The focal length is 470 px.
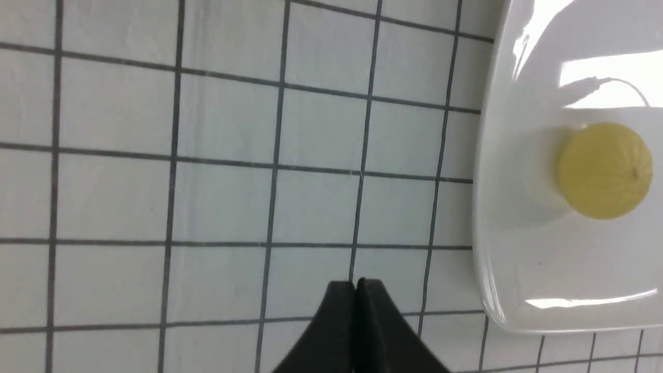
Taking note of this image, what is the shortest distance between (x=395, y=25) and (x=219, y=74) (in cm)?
9.4

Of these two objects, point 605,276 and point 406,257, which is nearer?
point 406,257

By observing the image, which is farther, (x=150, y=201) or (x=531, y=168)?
(x=531, y=168)

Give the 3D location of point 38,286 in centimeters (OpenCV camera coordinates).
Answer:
(-12.6, 4.0, 20.0)

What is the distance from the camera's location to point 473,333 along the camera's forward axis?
0.944 ft

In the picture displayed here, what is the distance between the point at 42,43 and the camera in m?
0.191

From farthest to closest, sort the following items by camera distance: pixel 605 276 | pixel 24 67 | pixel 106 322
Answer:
pixel 605 276 → pixel 106 322 → pixel 24 67

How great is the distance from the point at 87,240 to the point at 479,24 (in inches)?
8.96

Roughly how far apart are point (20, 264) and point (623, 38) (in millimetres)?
348

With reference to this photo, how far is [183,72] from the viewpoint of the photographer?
210 millimetres

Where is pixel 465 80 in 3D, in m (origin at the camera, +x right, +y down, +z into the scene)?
(0.074, -0.063, 0.263)

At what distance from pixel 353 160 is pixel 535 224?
12.5 centimetres

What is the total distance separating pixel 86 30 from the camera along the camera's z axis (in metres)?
0.196

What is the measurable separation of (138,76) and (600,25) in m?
0.262

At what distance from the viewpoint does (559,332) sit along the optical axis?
0.974ft

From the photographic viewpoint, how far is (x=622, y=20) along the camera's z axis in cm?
28.8

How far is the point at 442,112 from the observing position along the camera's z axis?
0.260 meters

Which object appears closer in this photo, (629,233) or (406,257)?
(406,257)

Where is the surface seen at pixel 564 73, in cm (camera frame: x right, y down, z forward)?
(13.6, -7.0, 27.8)

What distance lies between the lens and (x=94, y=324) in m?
0.210

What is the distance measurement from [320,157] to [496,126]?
0.100 metres

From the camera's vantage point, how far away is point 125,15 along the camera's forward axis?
0.655ft

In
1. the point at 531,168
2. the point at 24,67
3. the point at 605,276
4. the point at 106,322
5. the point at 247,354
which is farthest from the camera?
the point at 605,276
